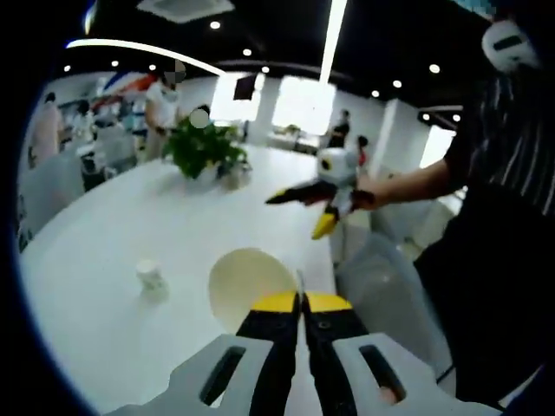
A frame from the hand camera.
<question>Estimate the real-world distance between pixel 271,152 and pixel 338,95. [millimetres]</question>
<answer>Around 4017 mm.</answer>
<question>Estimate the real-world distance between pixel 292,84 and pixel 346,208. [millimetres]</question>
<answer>Around 5293 mm.</answer>
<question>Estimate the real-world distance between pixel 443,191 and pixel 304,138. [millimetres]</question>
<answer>Around 3498 mm.</answer>
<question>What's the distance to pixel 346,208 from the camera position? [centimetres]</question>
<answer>Pixel 346,208 sits about 30.7 cm away.</answer>
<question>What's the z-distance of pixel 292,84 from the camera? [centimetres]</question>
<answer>It's about 421.6 cm away.</answer>
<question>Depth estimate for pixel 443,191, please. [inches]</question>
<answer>That's 13.5 in.</answer>
